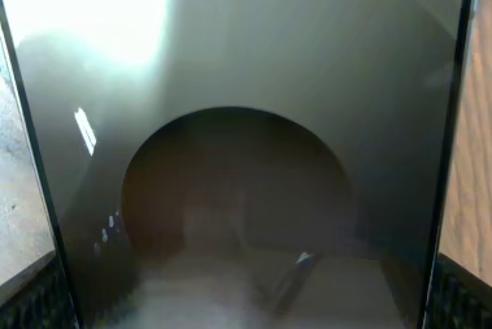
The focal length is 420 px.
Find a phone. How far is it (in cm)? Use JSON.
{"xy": [236, 56], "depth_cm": 7.3}
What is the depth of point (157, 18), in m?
0.070
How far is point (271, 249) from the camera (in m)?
0.088
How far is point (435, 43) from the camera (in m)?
0.071
